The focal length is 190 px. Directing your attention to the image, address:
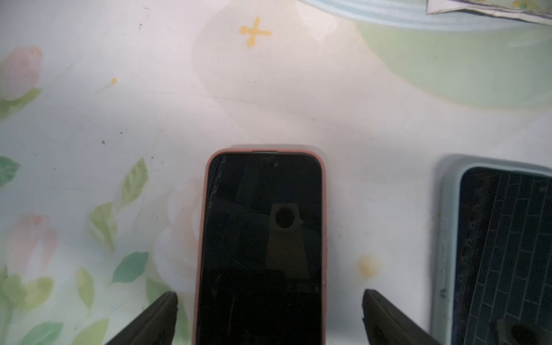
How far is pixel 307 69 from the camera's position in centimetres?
13.6

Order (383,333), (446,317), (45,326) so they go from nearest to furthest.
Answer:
(383,333) < (446,317) < (45,326)

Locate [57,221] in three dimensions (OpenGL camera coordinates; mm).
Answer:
(-146, -23, -132)

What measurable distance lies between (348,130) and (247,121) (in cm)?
6.8

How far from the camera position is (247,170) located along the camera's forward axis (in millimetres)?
124

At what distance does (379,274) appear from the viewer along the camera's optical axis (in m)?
0.113

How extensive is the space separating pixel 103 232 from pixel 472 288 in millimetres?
221

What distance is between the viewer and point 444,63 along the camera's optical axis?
0.426 feet

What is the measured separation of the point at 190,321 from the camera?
0.117 meters

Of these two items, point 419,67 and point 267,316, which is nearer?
point 267,316

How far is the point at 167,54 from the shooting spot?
0.146m

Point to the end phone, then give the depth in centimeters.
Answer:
(262, 239), 11.6 centimeters

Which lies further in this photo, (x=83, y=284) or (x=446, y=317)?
(x=83, y=284)

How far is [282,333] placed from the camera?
0.108 metres

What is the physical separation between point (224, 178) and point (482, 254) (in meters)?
0.152

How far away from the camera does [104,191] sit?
133mm

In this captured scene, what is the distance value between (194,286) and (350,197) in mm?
110

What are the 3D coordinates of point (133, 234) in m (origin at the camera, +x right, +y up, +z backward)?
(-0.089, -0.031, -0.127)
